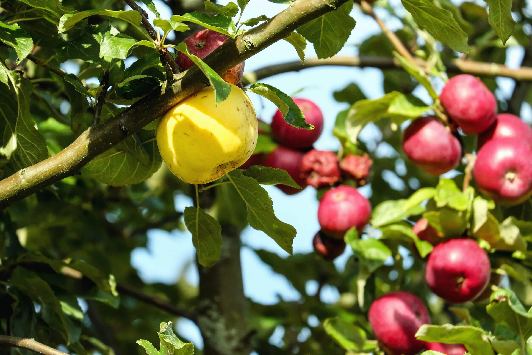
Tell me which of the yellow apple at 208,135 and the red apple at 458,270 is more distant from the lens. The red apple.
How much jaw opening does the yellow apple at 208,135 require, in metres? Roughly 0.074 metres.
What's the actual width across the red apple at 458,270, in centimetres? Looks like 6.6 centimetres.
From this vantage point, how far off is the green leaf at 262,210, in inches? Estimated at 26.3 inches.
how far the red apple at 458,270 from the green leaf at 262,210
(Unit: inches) Best guess: 10.0 inches.
